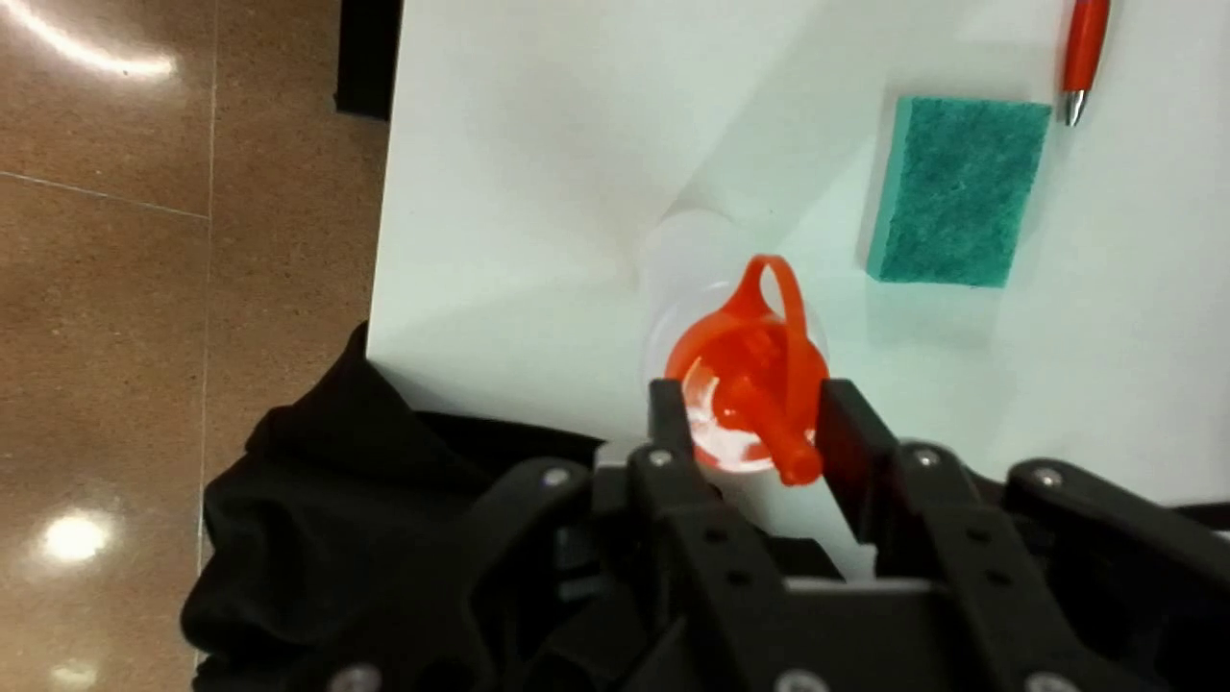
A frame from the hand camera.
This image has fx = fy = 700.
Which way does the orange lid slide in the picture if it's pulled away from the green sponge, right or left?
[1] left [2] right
1
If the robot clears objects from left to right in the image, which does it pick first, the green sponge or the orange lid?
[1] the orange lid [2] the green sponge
1
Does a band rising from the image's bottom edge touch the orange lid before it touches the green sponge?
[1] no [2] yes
2
